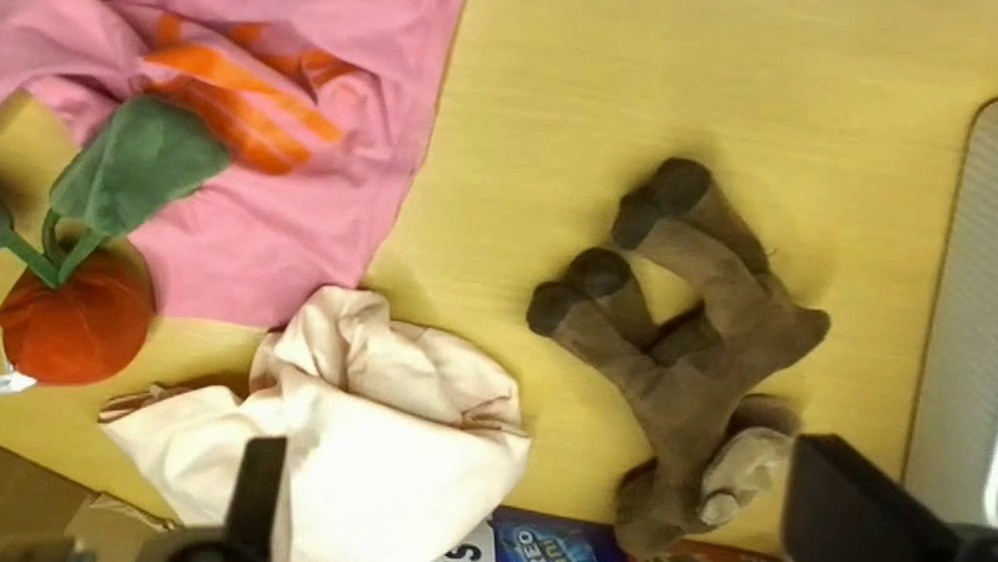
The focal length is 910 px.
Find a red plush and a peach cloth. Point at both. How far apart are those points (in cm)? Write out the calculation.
Red plush: pixel (78, 318), depth ~ 48.1 cm
Peach cloth: pixel (383, 461), depth ~ 50.8 cm
Offset across the image ~ 17.9 cm
Depth offset = 50.8 - 48.1 = 2.7 cm
Straight-line distance = sqrt(offset across the image**2 + depth offset**2) = sqrt(17.9**2 + 2.7**2) = 18.1 cm
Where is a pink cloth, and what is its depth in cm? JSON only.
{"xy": [283, 101], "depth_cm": 45.9}
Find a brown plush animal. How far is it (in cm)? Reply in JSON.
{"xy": [704, 347], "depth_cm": 47.7}
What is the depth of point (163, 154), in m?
0.45
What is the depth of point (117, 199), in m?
0.46
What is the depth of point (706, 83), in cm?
46.1
